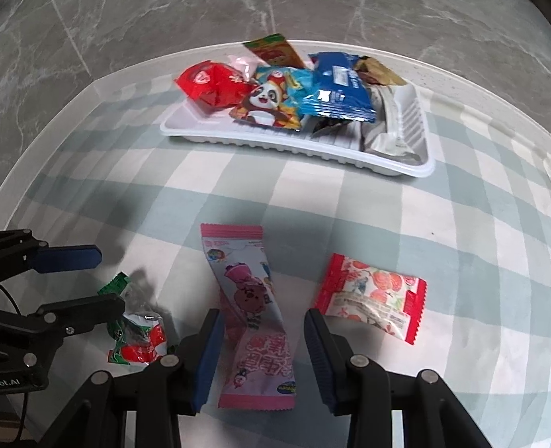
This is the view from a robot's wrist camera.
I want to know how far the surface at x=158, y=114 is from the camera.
0.293 meters

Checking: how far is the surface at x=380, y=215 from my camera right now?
0.171 meters

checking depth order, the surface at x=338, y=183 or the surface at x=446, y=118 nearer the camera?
The surface at x=338, y=183

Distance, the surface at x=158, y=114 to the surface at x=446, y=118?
0.386 meters

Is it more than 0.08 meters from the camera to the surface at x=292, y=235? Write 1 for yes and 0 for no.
1

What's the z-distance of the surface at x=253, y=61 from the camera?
0.220 meters

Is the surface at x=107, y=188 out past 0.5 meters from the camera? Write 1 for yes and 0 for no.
0

